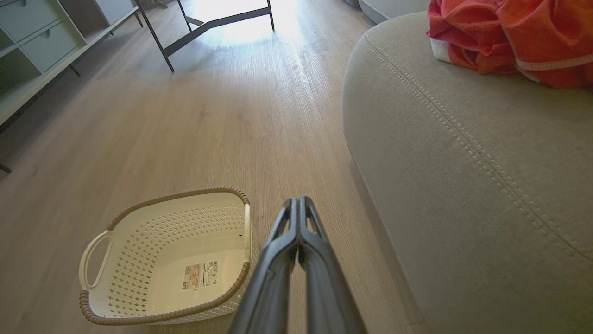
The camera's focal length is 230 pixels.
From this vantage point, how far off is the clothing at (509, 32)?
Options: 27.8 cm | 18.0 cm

18.0 cm

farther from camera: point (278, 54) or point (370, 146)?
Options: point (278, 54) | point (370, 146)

point (278, 54)

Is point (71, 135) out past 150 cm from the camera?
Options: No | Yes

No

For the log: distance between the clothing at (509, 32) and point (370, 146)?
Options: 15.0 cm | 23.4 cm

23.4 cm

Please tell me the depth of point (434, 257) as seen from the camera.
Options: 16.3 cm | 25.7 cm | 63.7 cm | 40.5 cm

25.7 cm

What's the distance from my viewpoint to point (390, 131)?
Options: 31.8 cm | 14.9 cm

31.8 cm

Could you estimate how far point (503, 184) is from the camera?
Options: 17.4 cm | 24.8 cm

17.4 cm

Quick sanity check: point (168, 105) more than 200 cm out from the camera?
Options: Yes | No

No

